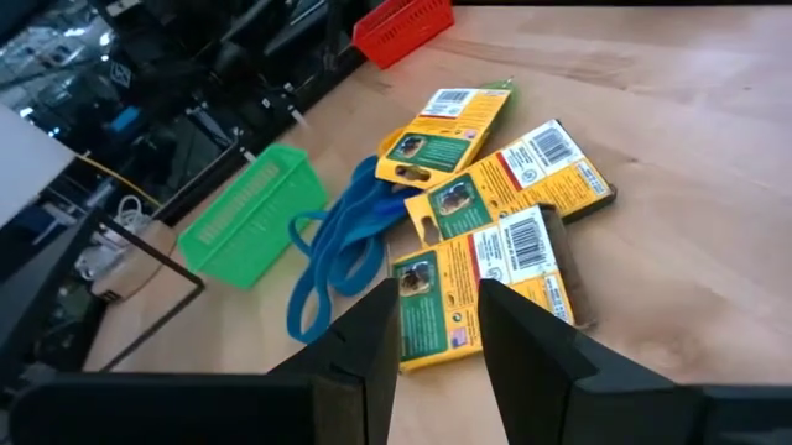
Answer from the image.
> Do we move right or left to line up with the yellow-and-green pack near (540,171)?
Right
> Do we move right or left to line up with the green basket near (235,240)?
Left
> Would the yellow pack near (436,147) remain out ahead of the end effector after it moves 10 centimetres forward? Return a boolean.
True
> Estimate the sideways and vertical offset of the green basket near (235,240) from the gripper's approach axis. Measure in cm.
Left by 15.5 centimetres and down by 7.7 centimetres
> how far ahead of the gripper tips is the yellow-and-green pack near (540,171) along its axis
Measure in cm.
14.7 centimetres
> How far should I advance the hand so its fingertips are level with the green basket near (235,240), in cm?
22.8 centimetres
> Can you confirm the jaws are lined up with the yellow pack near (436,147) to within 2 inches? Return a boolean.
True
